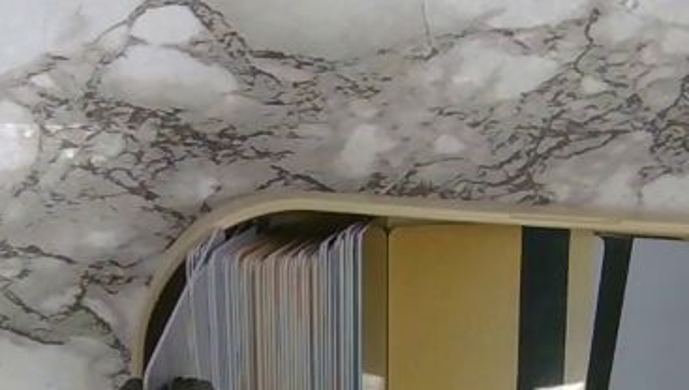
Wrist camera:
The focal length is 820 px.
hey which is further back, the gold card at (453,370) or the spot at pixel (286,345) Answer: the gold card at (453,370)
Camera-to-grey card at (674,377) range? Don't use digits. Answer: twenty-four centimetres
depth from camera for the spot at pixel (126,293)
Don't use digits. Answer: twenty-two centimetres
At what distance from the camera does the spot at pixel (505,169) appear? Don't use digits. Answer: twenty-four centimetres
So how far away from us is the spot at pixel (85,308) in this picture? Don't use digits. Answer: twenty-one centimetres
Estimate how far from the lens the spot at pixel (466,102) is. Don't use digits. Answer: twenty-three centimetres
